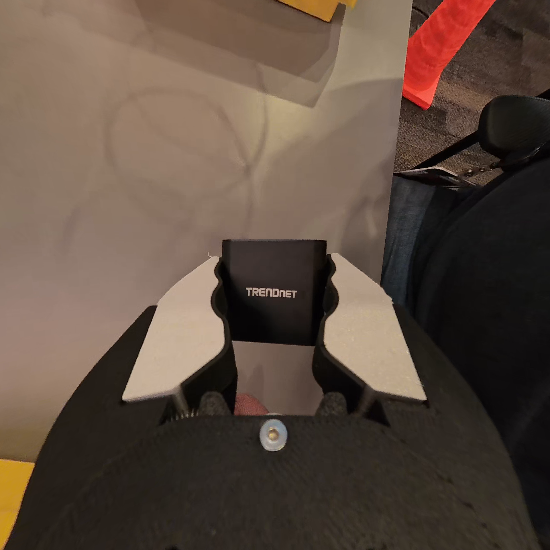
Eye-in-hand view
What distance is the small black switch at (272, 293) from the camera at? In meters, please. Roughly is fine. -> Looks like 0.11 m.
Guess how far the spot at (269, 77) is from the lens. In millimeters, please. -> 275 mm or so.
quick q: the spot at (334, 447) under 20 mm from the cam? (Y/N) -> N
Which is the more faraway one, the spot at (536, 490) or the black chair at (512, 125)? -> The black chair at (512, 125) is farther.
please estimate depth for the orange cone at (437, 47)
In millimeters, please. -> 994 mm, roughly.
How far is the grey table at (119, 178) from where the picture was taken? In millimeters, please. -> 232 mm from the camera.
